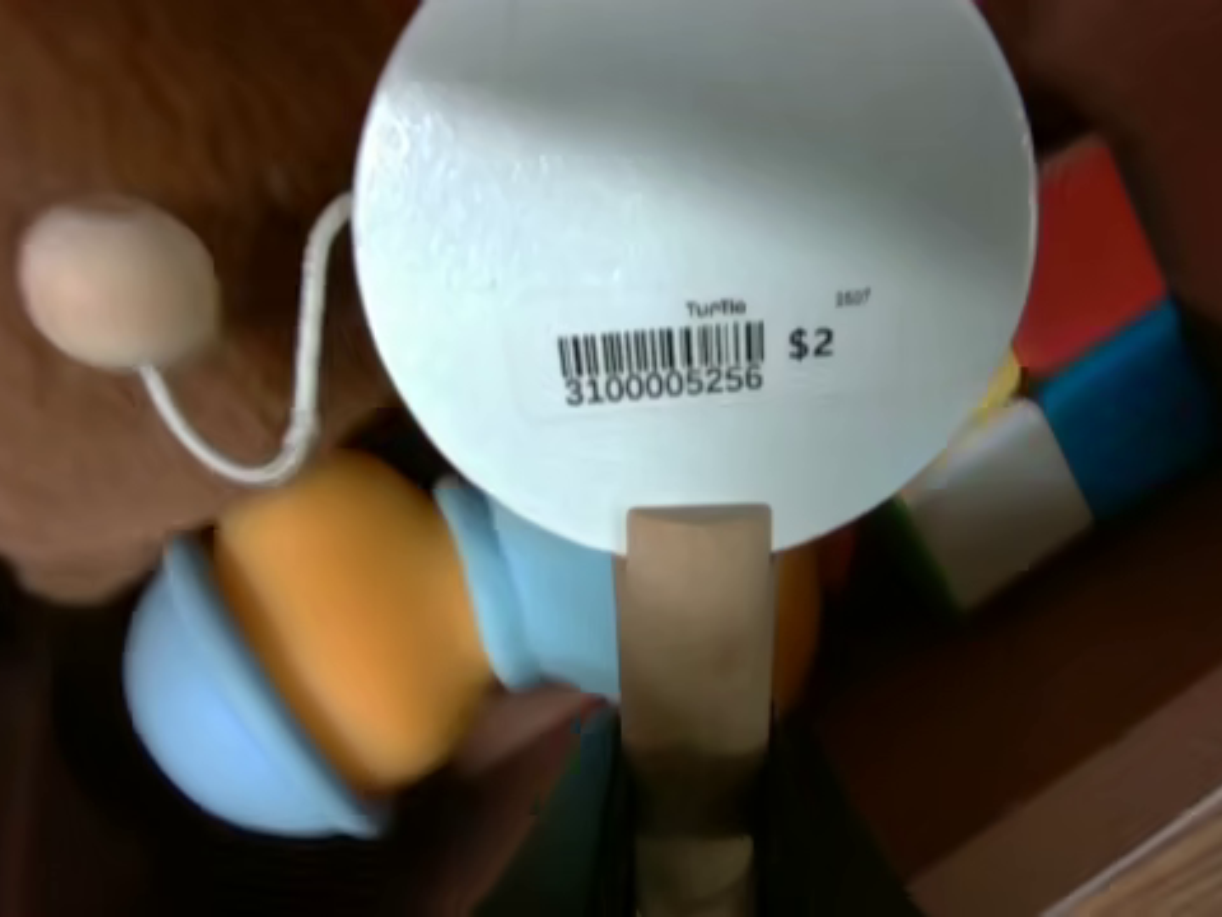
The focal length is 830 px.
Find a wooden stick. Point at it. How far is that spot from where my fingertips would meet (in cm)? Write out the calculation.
Where the fingertips would meet: pixel (695, 753), depth ≈ 9.5 cm
Wooden stick: pixel (683, 691), depth ≈ 7.9 cm
Ahead = object depth − fingertip depth = 7.9 − 9.5 = -1.6 cm
Right of the fingertips ≈ -0.1 cm
Down from the fingertips ≈ -1.2 cm
Total distance = √(ahead² + right² + down²) = √((-1.6)² + (-0.1)² + (-1.2)²) = 2.0 cm
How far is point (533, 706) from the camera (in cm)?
16.5
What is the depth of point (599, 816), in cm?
6.8
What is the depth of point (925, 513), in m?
0.143
